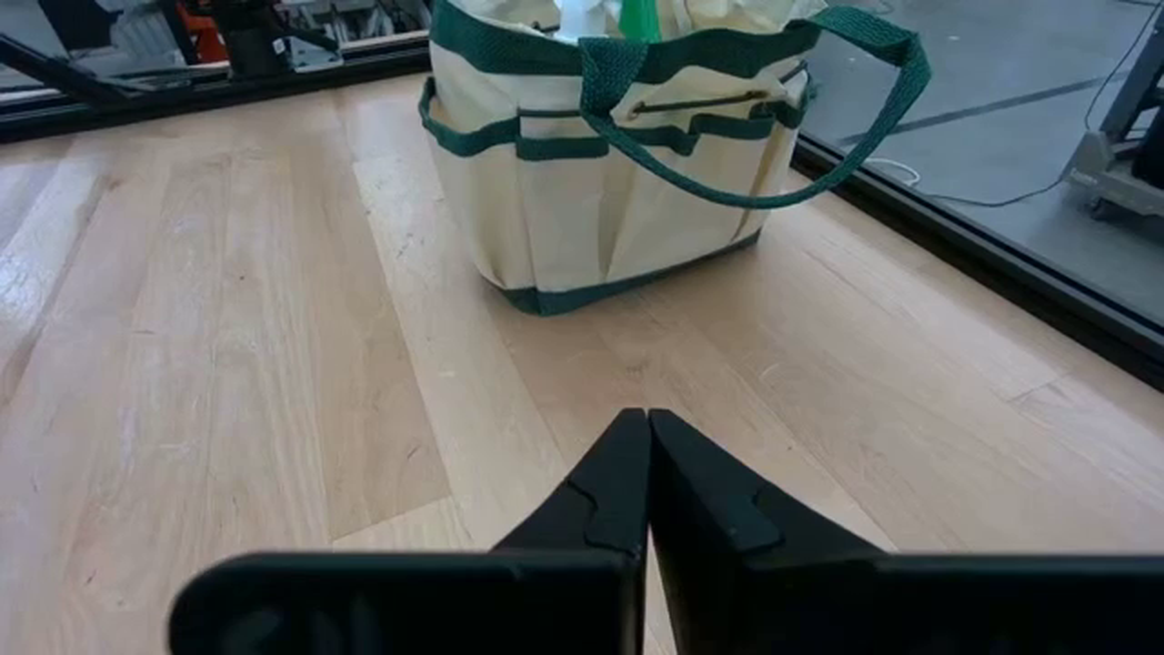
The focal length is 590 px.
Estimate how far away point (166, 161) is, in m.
0.503
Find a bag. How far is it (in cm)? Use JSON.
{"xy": [612, 139], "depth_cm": 21.6}
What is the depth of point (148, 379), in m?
0.294
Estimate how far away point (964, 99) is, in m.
2.751
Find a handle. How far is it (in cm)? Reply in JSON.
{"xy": [612, 57], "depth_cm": 21.0}
